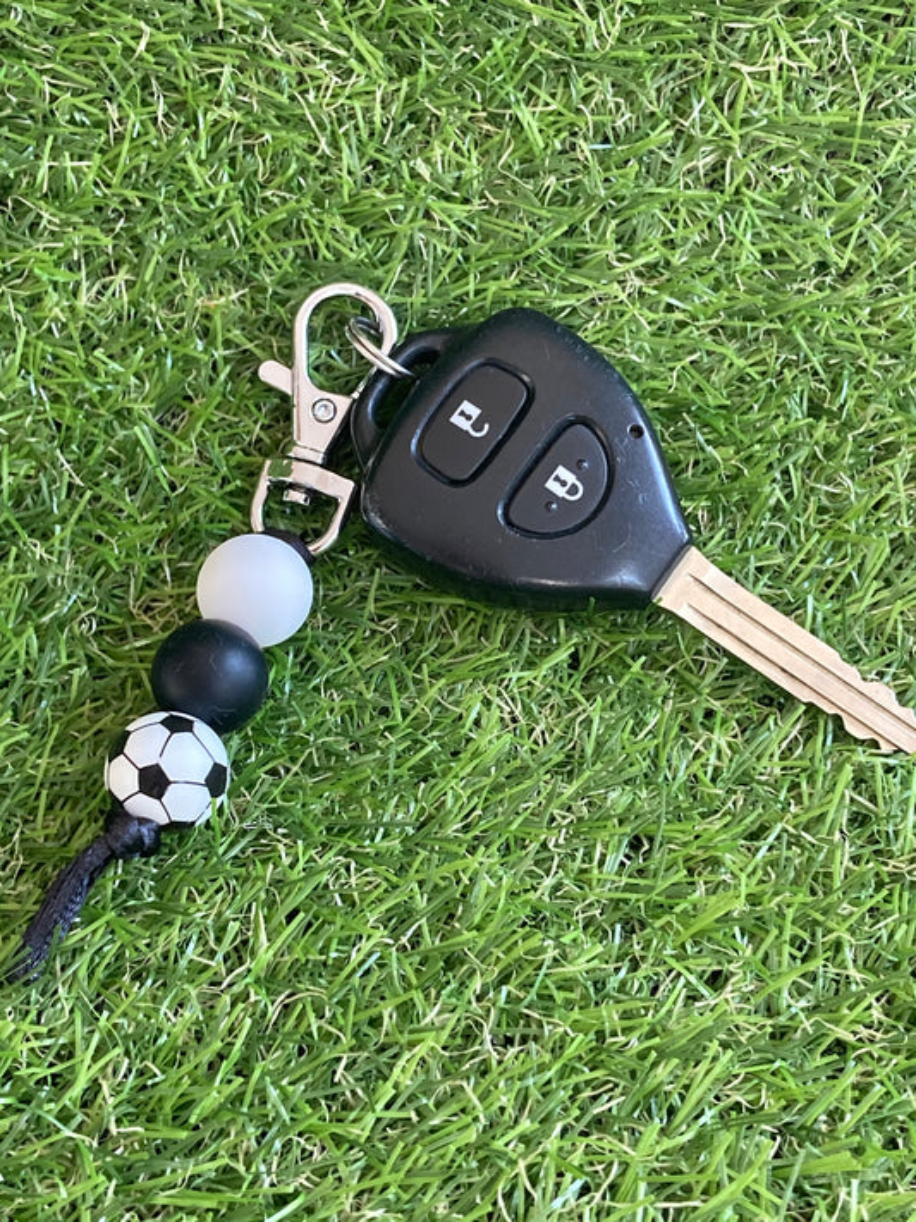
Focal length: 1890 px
Find the depth of the black bead at <210, 674>. Answer in inches. Round it.
Answer:
9 inches
Estimate how far from the lens the black key fob at <519, 468> is. Answer in inches. Round it.
Answer:
10 inches
